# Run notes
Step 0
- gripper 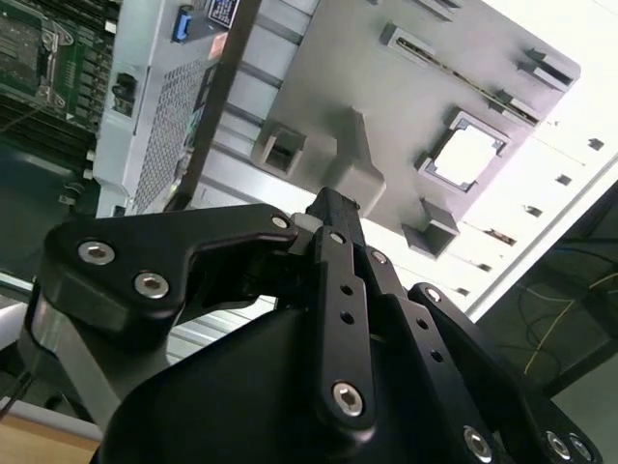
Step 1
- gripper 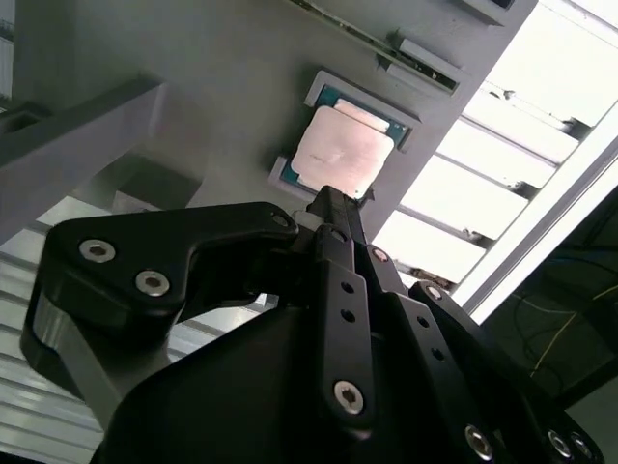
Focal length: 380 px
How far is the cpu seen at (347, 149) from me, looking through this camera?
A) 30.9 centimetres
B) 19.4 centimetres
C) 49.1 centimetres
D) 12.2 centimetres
B)
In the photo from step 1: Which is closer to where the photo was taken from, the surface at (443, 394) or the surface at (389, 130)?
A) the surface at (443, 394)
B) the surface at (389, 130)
A)
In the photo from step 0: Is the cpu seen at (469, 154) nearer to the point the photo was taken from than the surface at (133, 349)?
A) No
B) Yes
A)
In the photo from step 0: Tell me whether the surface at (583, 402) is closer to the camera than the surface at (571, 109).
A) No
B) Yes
A)
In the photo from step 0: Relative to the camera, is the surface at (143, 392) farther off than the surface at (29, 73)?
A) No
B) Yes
A)
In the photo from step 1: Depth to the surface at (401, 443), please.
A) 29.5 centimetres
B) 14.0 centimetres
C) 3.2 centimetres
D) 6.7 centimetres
D)
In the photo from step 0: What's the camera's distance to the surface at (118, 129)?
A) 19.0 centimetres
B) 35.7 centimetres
A)
